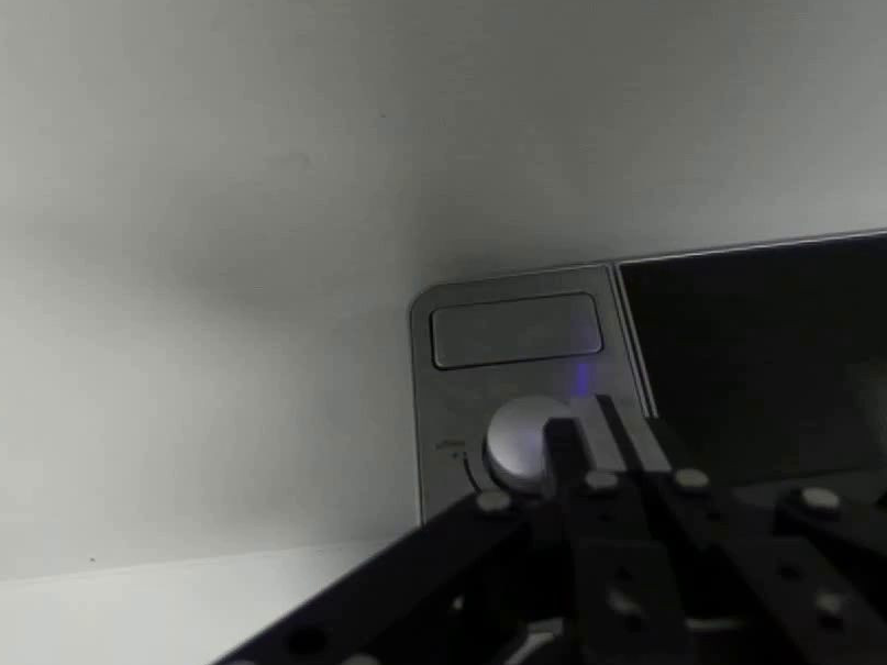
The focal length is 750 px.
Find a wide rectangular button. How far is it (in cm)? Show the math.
Pixel: (516, 331)
Edge pixels: (431, 340), (599, 322)
Size in pixels = √((599 − 431)² + (340 − 322)²) = 169 px
Actual size ≈ 6.0 cm
Distance = focal length × actual size ÷ size in pixels = 750 × 6.0 ÷ 169 = 26.6 cm
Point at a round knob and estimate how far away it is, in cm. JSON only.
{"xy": [518, 438], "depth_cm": 23.0}
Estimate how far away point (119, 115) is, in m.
0.223
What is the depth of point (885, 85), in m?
0.235
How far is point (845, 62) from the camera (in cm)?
22.7
